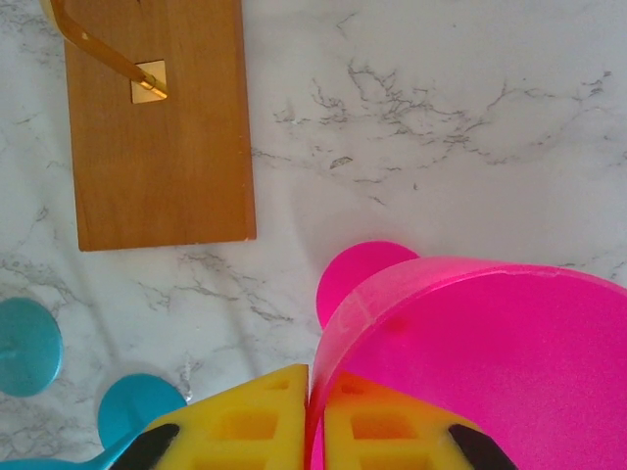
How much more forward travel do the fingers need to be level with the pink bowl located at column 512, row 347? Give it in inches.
Around 0.9 in forward.
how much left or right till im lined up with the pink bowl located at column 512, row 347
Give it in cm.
I'd say 5.9 cm to the right.
